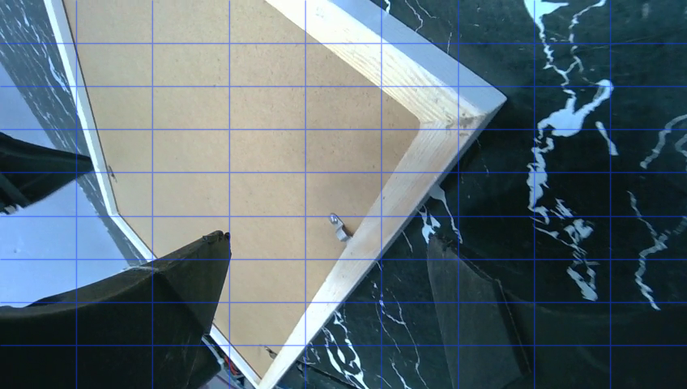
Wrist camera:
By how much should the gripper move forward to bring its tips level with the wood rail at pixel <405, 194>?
The remaining forward travel before the fingers are even with the wood rail at pixel <405, 194> is 19 millimeters.
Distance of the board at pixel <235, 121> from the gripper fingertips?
The gap between the jaw tips and the board at pixel <235, 121> is about 113 millimeters.
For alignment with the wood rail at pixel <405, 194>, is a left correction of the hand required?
No.
